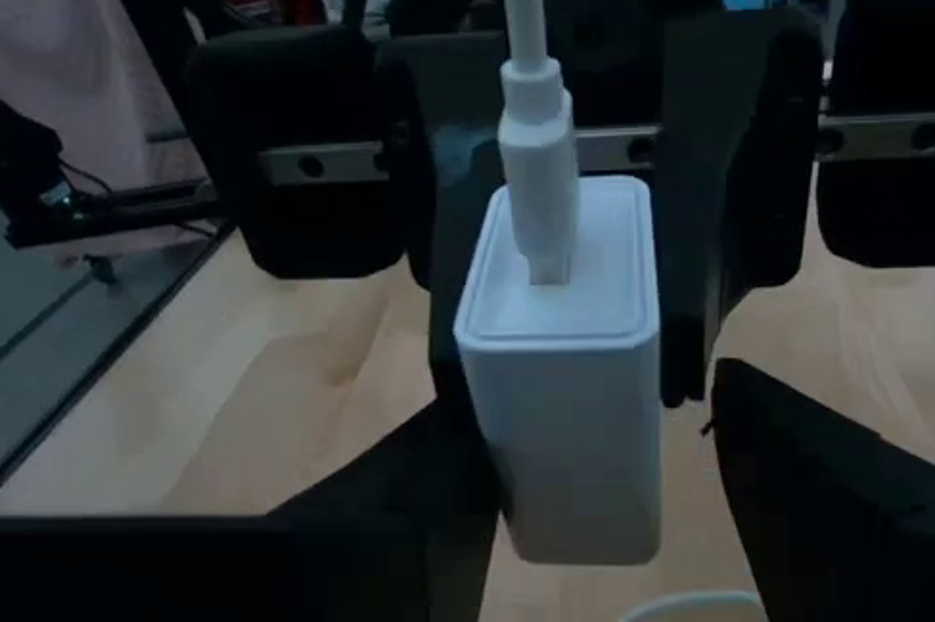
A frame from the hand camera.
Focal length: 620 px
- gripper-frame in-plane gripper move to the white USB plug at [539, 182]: Left by 1 cm; up by 4 cm
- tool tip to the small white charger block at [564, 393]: 4 cm
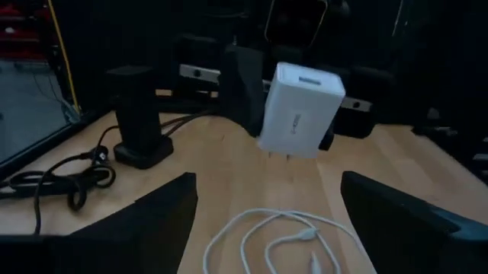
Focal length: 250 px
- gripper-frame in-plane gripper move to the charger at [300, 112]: Right by 2 cm; up by 2 cm
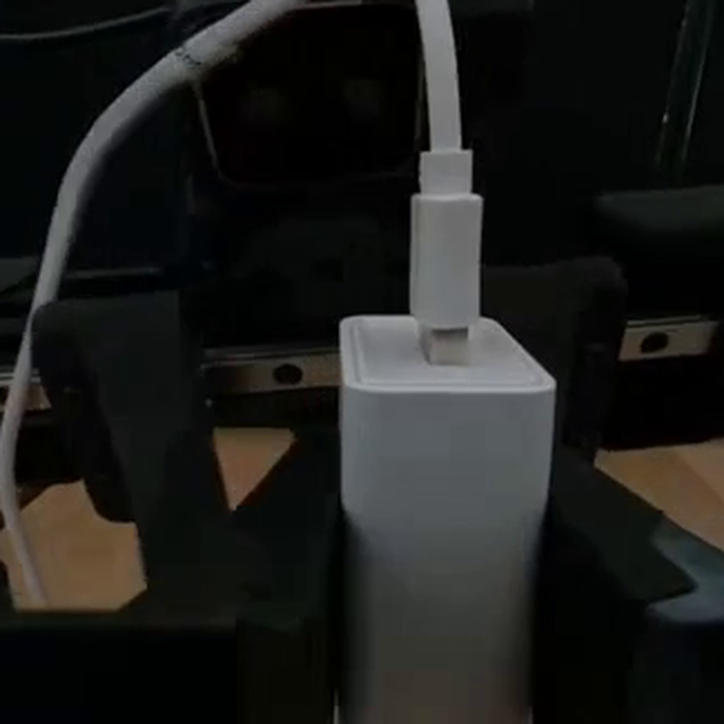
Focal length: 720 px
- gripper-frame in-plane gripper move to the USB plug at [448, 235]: Right by 0 cm; up by 4 cm
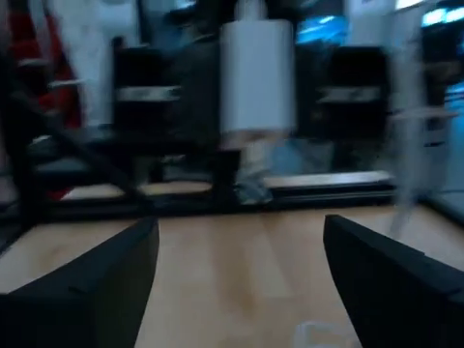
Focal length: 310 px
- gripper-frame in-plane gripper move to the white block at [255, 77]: Right by 1 cm; up by 5 cm
